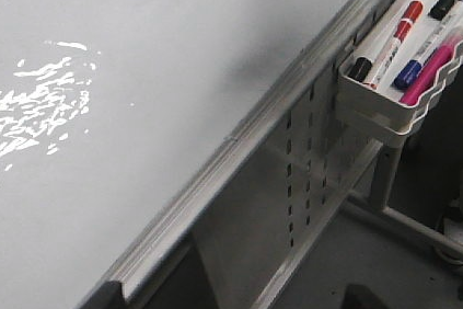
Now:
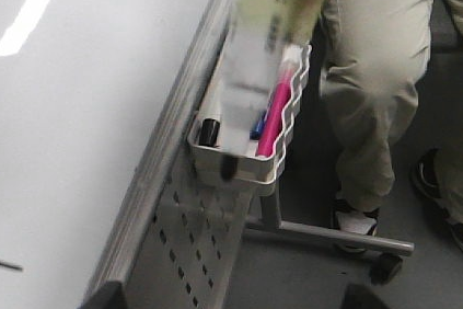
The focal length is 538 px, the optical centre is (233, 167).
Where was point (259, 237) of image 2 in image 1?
[358, 215]
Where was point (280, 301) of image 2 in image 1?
[359, 281]
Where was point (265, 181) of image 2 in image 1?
[398, 131]
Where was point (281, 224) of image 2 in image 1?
[386, 209]
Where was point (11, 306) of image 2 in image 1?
[184, 105]
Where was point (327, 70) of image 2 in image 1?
out of view
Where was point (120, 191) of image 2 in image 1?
[287, 58]
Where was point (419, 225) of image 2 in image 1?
out of view
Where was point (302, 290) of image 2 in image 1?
[384, 279]
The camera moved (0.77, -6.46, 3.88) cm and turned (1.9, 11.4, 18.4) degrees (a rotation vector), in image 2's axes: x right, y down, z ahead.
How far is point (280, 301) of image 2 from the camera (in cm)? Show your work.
In image 1: (359, 281)
Lens distortion: small
Without the rotation = (359, 281) rotated by (-1.9, -11.4, -18.4) degrees = (283, 268)
Shift in y = 268 − 301 = -33 px
Pixels from centre = 268 − 167 = 101 px
Depth = (focal length × move down − pixels from centre × move ahead) / shift = (538 × (-6.46) − 101 × 3.88) / (-33) = (-3475.48 − 391.88) / (-33) = -3867.36 / (-33) = 117.2 cm
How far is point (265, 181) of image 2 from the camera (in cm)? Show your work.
In image 1: (398, 131)
Lens distortion: small
Without the rotation = (398, 131) rotated by (-1.9, -11.4, -18.4) degrees = (272, 118)
Shift in y = 118 − 181 = -63 px
Pixels from centre = 118 − 167 = -49 px
Depth = (focal length × move down − pixels from centre × move ahead) / shift = (538 × (-6.46) − (-49) × 3.88) / (-63) = (-3475.48 − (-190.12)) / (-63) = -3285.36 / (-63) = 52.1 cm
